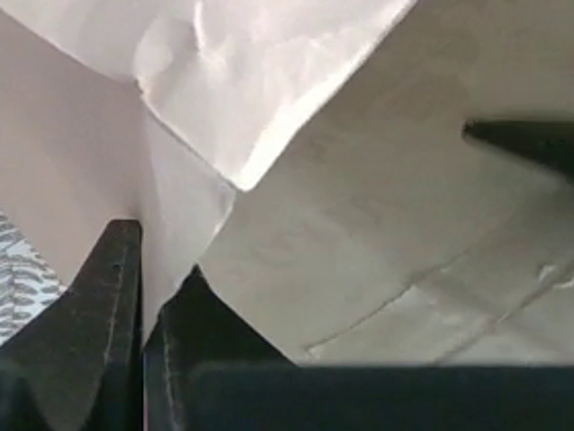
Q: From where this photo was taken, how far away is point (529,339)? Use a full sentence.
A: From the lens, point (529,339) is about 20.7 centimeters away.
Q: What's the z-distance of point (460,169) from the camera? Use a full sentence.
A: In camera coordinates, point (460,169) has a depth of 24.1 centimeters.
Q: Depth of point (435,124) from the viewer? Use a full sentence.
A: The z-distance from the camera to point (435,124) is 25.1 centimeters.
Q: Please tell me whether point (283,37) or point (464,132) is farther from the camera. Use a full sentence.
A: Comparing how far point (283,37) and point (464,132) are from the camera, the farther is point (464,132).
